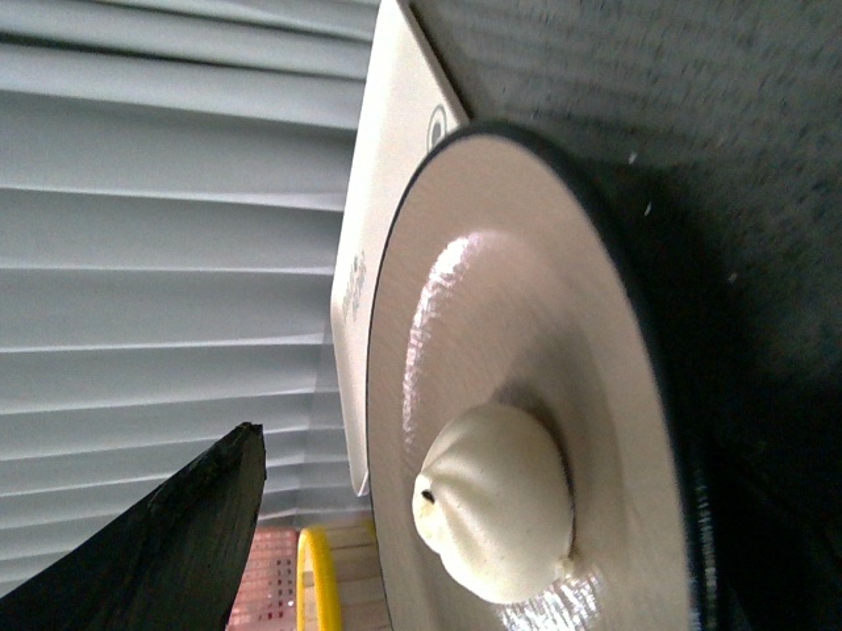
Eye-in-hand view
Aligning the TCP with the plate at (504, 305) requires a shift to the right.
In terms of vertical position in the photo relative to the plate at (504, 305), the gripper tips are further down.
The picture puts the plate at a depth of 188 millimetres.
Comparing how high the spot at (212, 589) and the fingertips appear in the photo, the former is lower.
